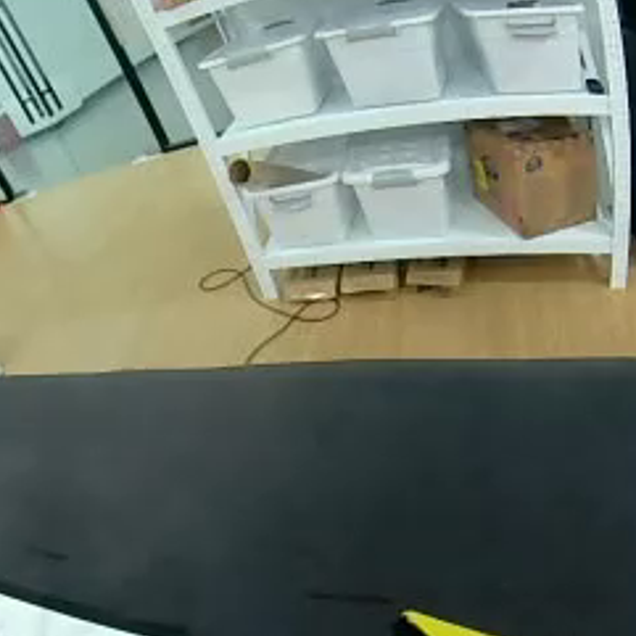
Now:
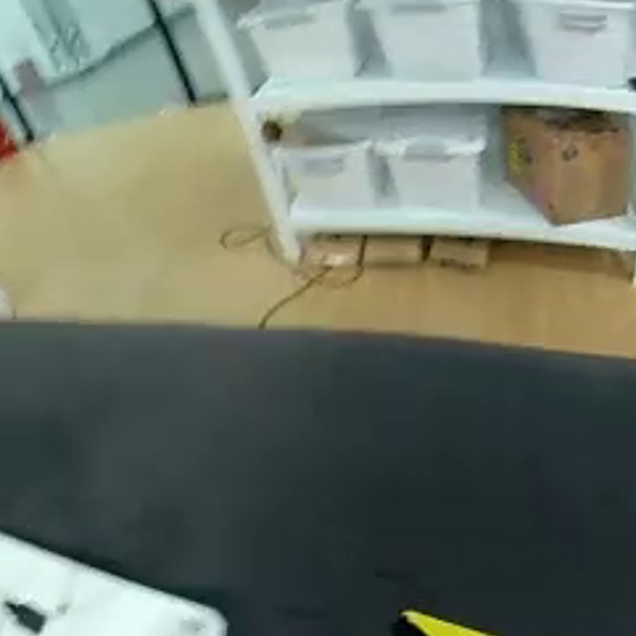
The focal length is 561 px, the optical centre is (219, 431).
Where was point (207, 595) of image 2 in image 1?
[170, 630]
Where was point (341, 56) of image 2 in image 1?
[302, 91]
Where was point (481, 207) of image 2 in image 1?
[452, 227]
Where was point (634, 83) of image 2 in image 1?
[590, 85]
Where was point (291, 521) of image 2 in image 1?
[249, 552]
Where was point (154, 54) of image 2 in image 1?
[124, 103]
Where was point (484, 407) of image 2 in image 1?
[436, 424]
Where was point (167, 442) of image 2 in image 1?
[131, 484]
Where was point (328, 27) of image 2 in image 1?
[287, 62]
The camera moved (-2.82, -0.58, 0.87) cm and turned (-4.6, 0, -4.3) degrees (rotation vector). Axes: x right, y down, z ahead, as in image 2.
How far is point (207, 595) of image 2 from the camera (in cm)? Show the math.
Match in image 1: (170, 630)
Lens distortion: too large to triangulate
Depth ≈ 30.3 cm
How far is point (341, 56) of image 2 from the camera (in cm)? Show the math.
Match in image 1: (302, 91)
Lens distortion: too large to triangulate
Depth ≈ 111.8 cm
